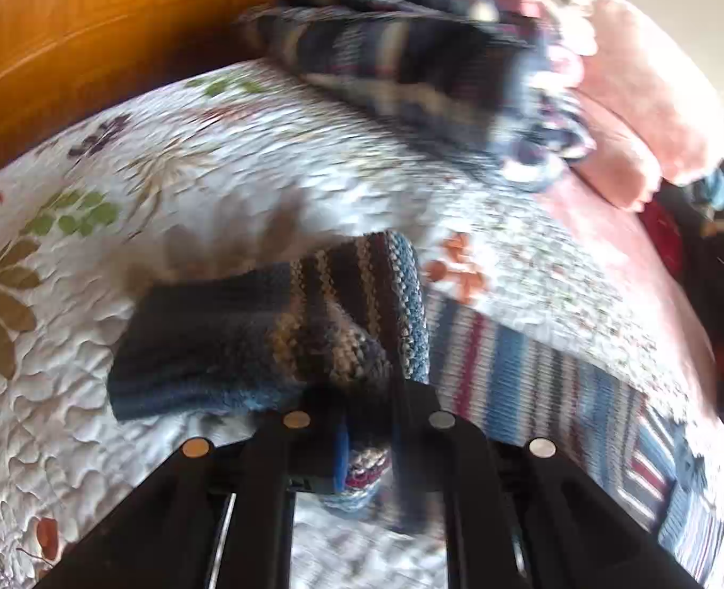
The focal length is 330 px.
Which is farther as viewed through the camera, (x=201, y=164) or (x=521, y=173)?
(x=521, y=173)

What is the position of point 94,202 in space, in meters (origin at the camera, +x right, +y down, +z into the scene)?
(-0.213, -0.070, 0.188)

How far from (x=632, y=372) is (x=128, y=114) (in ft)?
2.052

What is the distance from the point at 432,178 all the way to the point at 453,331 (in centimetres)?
15.2

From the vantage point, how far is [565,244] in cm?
33.1

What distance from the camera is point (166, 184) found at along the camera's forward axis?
0.698ft

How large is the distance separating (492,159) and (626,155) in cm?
36.6

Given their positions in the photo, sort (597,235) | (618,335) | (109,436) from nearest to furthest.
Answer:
(109,436), (618,335), (597,235)

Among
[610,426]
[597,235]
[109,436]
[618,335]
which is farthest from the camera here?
[597,235]

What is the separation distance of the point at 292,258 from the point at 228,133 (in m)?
0.151

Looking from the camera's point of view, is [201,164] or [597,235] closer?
[201,164]

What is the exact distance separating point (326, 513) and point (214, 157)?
10.54 inches

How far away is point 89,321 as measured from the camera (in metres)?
0.151

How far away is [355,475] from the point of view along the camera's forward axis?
0.103 meters

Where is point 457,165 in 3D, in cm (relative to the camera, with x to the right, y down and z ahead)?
(8.1, -10.9, 25.5)

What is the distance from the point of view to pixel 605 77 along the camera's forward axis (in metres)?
0.323

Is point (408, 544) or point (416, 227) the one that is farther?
point (416, 227)

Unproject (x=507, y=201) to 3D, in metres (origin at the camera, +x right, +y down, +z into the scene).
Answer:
(0.160, -0.102, 0.326)

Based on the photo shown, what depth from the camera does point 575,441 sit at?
194 mm

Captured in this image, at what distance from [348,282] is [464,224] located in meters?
0.181

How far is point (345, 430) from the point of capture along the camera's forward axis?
7.9 cm

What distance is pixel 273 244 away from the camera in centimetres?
21.1

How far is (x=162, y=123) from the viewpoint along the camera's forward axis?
9.73 inches
